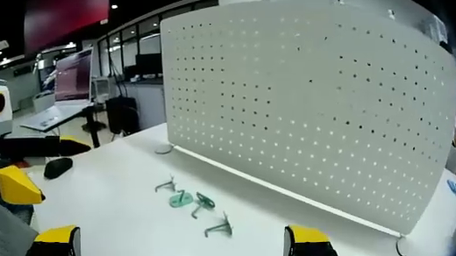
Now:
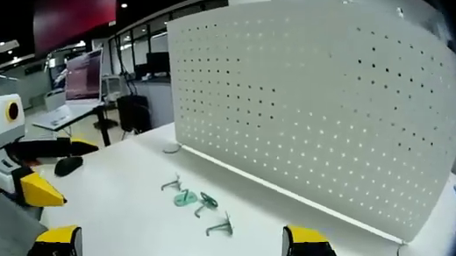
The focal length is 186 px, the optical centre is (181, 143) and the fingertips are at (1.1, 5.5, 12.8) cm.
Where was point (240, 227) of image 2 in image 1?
[239, 227]
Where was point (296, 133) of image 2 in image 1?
[293, 131]
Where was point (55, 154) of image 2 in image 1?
[44, 154]
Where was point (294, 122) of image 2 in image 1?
[290, 120]
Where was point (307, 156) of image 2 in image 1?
[304, 153]
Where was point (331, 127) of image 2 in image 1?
[328, 124]
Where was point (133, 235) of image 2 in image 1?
[128, 237]
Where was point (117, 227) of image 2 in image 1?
[111, 229]
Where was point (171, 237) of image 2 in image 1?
[168, 239]
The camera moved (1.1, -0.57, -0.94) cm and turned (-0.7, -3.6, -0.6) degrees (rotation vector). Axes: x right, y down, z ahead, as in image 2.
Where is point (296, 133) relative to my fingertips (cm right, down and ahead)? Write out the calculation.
Same point in image 1: (293, 131)
Lens distortion: too large to triangulate
Depth by eye: about 28.6 cm
Right of the camera: about 20.6 cm
Down from the camera: about -1.7 cm
Offset = (right, down, depth) - fingertips = (20.6, -1.7, 28.6) - (1.1, 5.5, 12.8) = (19.5, -7.2, 15.8) cm
Is that point where the fingertips would close? no
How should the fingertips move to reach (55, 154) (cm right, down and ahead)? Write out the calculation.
Same point in image 1: (44, 154)
Lens distortion: too large to triangulate
Depth by eye: about 21.3 cm
Right of the camera: about -17.4 cm
Down from the camera: about 1.6 cm
Offset = (right, down, depth) - fingertips = (-17.4, 1.6, 21.3) - (1.1, 5.5, 12.8) = (-18.5, -3.9, 8.5) cm
Is that point where the fingertips would close? no
